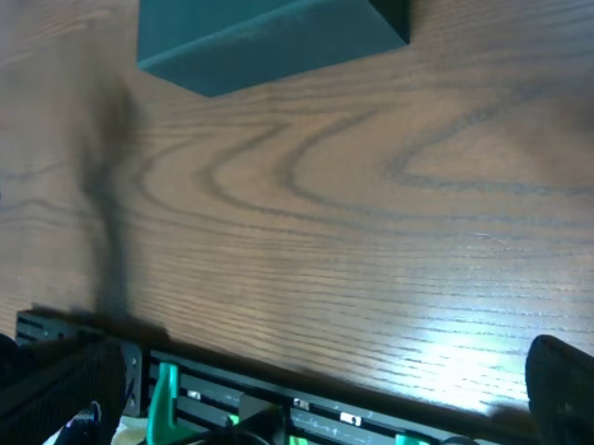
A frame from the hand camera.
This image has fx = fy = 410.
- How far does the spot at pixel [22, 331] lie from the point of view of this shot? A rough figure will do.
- Maybe 22 in.
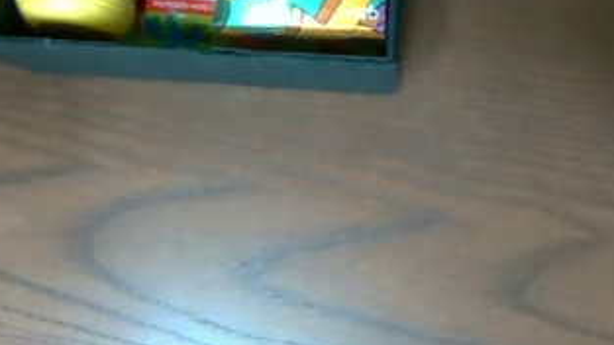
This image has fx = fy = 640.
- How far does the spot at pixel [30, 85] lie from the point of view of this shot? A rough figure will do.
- Maybe 14 in.
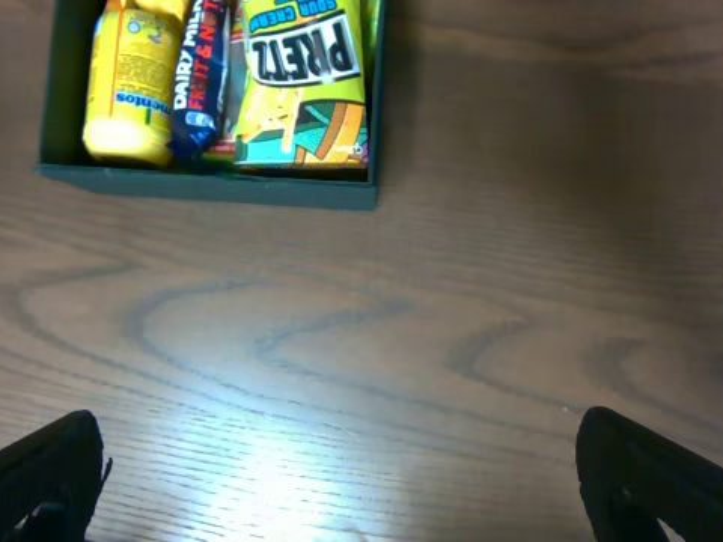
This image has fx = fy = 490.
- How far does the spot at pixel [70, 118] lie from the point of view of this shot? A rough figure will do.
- Maybe 12 in.
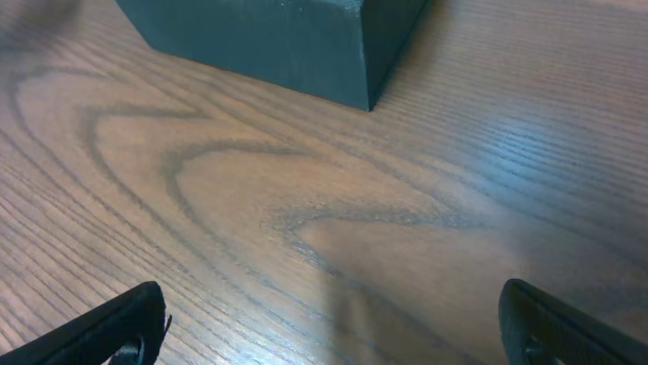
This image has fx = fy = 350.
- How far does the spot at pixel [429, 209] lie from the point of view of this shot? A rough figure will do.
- Maybe 7 in.
